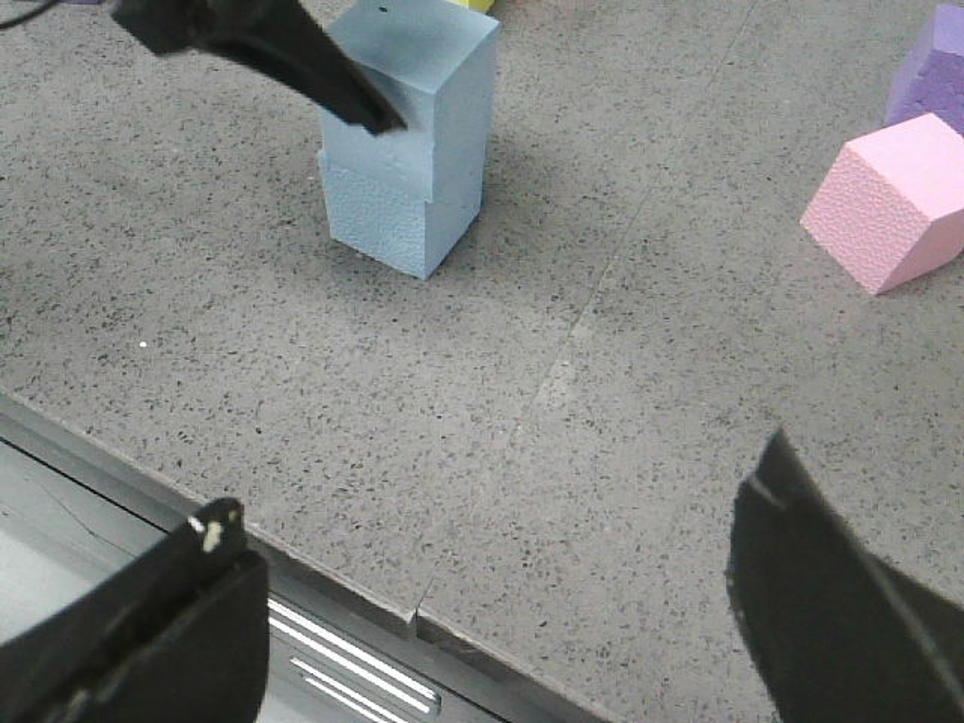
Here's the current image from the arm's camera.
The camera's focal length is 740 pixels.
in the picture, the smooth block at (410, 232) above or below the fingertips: above
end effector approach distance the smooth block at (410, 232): 10in
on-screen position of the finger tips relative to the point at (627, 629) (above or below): above
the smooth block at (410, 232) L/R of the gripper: left
